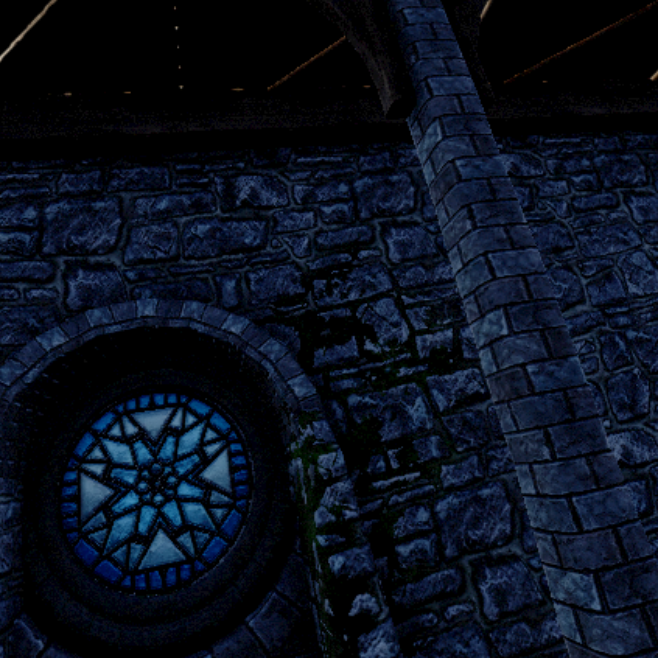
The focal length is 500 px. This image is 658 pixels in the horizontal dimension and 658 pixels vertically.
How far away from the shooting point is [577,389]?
2.61 meters

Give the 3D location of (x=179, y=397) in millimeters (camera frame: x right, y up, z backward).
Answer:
(-1793, -786, -5946)

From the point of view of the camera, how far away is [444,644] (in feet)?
15.7

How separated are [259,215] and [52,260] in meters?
2.25

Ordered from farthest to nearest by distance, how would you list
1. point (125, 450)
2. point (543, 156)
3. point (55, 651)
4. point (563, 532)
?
point (543, 156), point (125, 450), point (55, 651), point (563, 532)

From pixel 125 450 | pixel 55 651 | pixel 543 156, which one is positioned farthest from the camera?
pixel 543 156

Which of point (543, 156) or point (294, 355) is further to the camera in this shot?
point (543, 156)

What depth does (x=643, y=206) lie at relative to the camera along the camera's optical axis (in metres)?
6.85

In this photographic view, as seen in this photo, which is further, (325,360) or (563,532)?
(325,360)

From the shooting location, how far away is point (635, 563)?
2414 mm

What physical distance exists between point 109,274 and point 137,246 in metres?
0.42

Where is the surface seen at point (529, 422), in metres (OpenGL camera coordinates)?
(0.97, -0.44, -2.58)

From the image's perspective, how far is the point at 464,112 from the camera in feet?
9.81

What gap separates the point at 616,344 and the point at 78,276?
6076 millimetres

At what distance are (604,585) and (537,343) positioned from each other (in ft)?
3.50

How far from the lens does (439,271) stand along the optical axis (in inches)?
232

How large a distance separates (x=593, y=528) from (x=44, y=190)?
5606 mm

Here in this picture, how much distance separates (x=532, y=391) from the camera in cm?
257

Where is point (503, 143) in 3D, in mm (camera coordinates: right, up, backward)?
(2348, 2538, -6681)

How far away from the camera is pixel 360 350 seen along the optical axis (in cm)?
539

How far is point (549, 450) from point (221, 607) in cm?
422

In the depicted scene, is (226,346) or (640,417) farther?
(640,417)

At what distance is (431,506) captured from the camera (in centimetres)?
510
